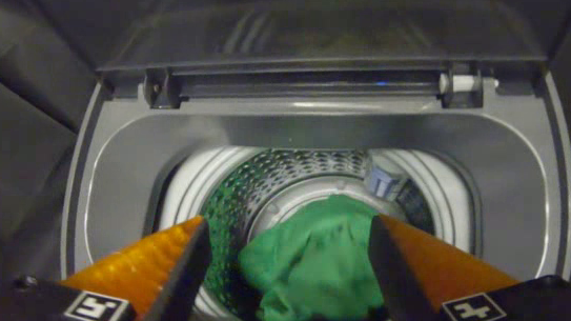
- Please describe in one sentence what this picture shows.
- The picture shows an open top-loading washing machine, viewed from above, with a green cloth in its drum and a gripper's two orange and black fingers in the foreground.
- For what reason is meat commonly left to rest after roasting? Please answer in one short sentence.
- Resting helps the meat retain its juices when it is carved.
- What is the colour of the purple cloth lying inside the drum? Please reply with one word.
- Green
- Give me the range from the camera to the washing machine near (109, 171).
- 248 mm
